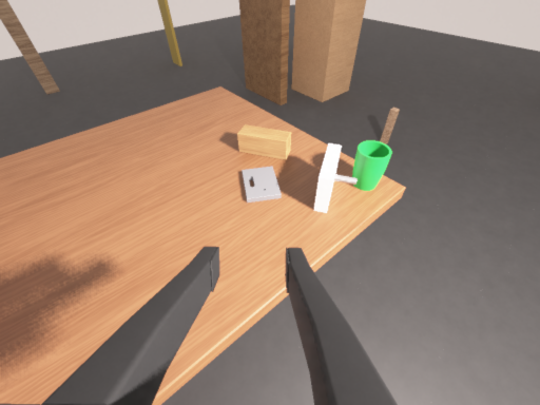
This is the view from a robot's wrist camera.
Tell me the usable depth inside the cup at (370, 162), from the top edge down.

Approx. 6.6 cm.

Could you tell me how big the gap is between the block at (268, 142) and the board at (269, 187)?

Approx. 3.6 cm.

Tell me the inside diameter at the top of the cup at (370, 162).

Approx. 4.7 cm.

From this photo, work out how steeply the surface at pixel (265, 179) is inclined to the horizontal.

Approx. 0 deg.

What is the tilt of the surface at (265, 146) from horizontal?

Approx. 90 deg.

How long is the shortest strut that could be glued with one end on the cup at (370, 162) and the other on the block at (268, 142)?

Approx. 13.3 cm.

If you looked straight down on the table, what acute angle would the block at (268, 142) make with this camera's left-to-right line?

Approx. 19 deg.

